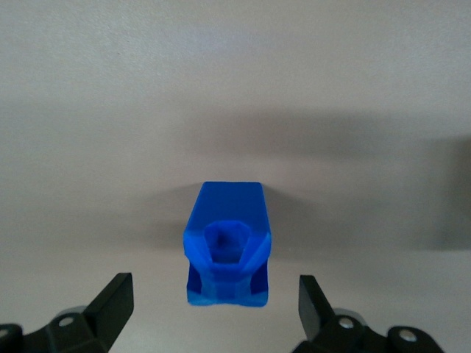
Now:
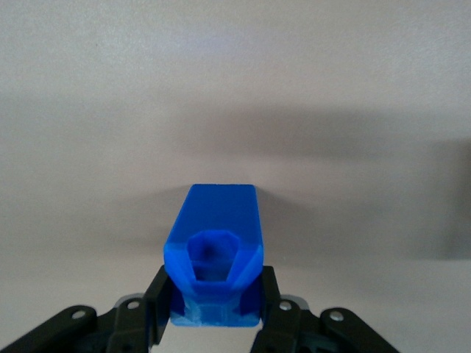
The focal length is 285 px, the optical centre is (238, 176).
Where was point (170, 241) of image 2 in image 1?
[189, 229]
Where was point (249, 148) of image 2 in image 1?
[257, 146]
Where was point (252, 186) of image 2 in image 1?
[259, 183]
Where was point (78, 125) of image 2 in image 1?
[100, 126]
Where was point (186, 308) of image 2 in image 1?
[203, 287]
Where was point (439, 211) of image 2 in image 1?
[434, 204]
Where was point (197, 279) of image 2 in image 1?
[213, 261]
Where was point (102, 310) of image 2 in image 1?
hidden
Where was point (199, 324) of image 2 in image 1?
[214, 302]
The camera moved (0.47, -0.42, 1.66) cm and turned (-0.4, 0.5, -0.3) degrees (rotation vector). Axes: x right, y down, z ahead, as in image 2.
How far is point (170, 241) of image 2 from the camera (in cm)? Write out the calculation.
In image 1: (189, 229)
Lens distortion: small
Corrected for the turn = (189, 229) rotated by (0.4, -0.5, 0.3) degrees = (186, 227)
Shift in x = 186 - 170 = 16 px
Pixels from centre = 186 - 238 = -52 px
Depth = (focal length * move right - pixels from centre * move ahead) / shift = (285 * 0.47 - (-52) * 1.66) / 16 = (133.95 - (-86.32)) / 16 = 220.27 / 16 = 13.8 cm
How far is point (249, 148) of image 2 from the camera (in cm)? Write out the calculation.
In image 1: (257, 146)
Lens distortion: small
Corrected for the turn = (257, 146) rotated by (0.4, -0.5, 0.3) degrees = (255, 144)
Shift in x = 255 - 249 = 6 px, too small to triangulate
Estimated depth ≈ 19.6 cm
